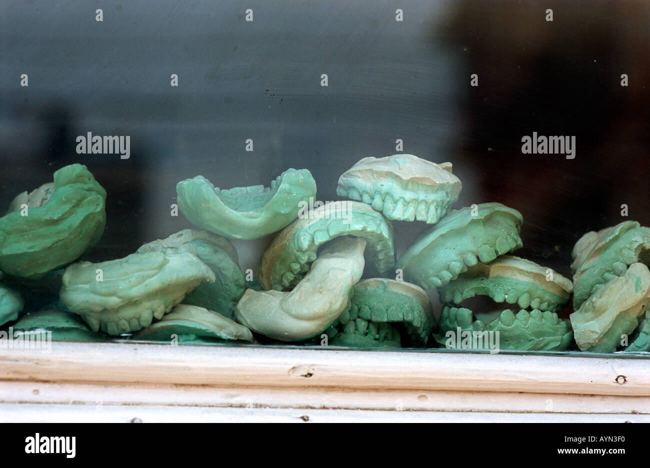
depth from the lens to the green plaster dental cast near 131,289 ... 41.7 cm.
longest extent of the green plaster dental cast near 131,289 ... 6.6 cm.
